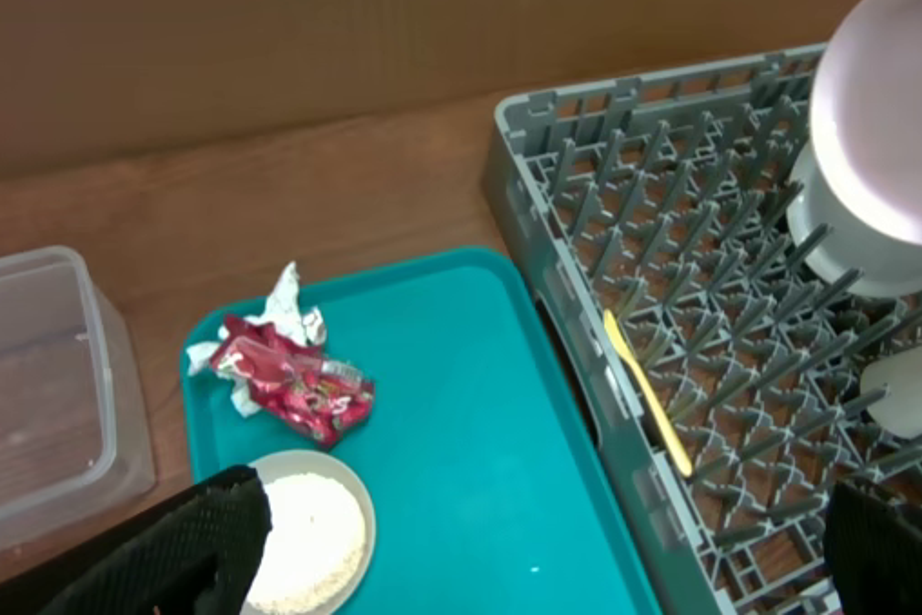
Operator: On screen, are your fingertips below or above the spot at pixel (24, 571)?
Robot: above
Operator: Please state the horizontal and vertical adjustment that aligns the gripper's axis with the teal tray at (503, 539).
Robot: 0.035 m left, 0.313 m down
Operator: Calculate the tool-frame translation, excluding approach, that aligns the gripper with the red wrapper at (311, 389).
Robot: 0.182 m left, 0.196 m down
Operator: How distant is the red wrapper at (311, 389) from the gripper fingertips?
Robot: roughly 0.404 m
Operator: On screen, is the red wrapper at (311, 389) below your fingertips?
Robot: no
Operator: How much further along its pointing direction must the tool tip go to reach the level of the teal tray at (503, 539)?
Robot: roughly 0.263 m
